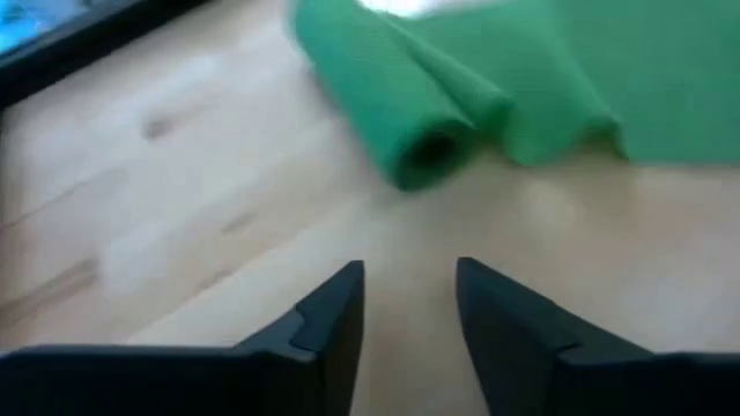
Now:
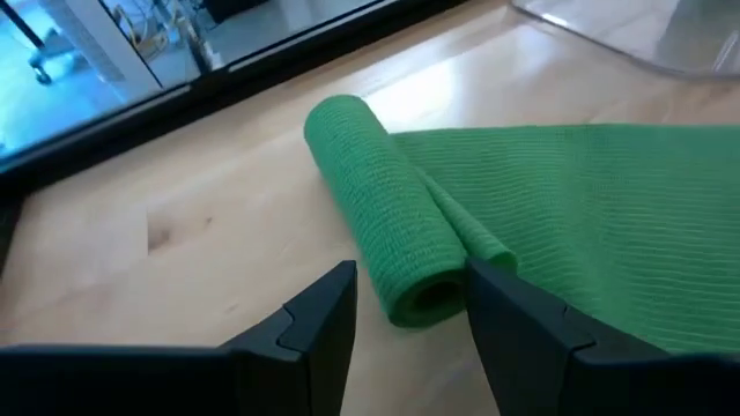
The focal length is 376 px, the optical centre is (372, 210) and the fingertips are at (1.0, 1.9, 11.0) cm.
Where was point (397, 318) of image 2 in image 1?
[396, 179]
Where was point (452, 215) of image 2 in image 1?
[440, 71]
